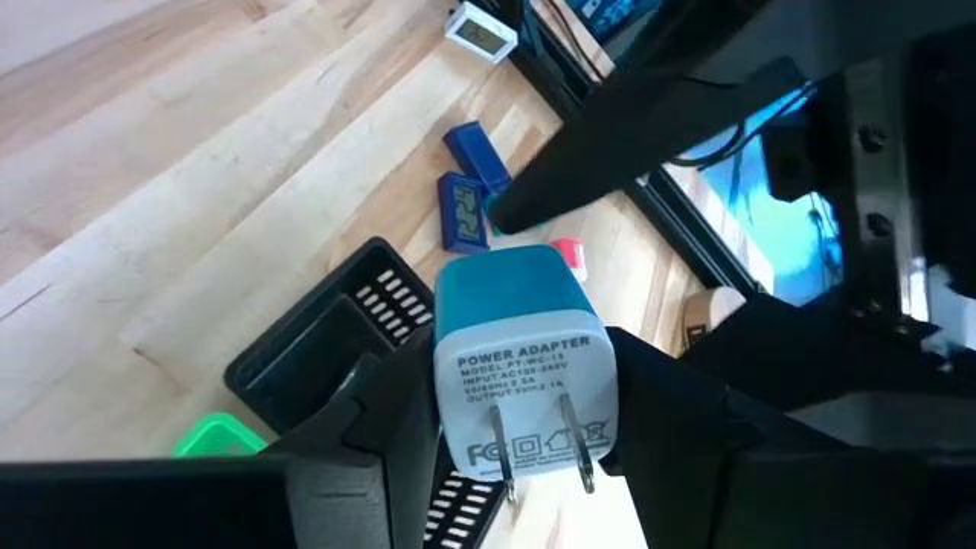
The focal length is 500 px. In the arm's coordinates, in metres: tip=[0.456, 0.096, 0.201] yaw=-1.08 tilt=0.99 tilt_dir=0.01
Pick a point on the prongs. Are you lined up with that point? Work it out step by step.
Prongs: at (575, 438)
Where the gripper would land if it went straight down: (276, 453)
Error right in the picture ~ -0.004 m
Error up in the picture ~ -0.020 m (as if seen from straight overhead; perspective puts the point's pixel above the landing spot)
Picture right, in the arm's axes = (cos(yaw), sin(yaw)) = (cos(-1.08), sin(-1.08)) = (0.471, -0.882)
Picture up, in the arm's axes = (-sin(yaw), cos(yaw)) = (0.882, 0.471)
Move = error right * picture right + error up * picture up = -0.004 * (0.471, -0.882) + (-0.020) * (0.882, 0.471) = (-0.020, -0.006) m
Target = tip + move = (0.456, 0.096) + (-0.020, -0.006) = (0.436, 0.090) m
Length of the move = sqrt((-0.020)**2 + (-0.006)**2) = 0.021 m
Lined up (within 0.02 m)? 0.021 >= 0.02, so no
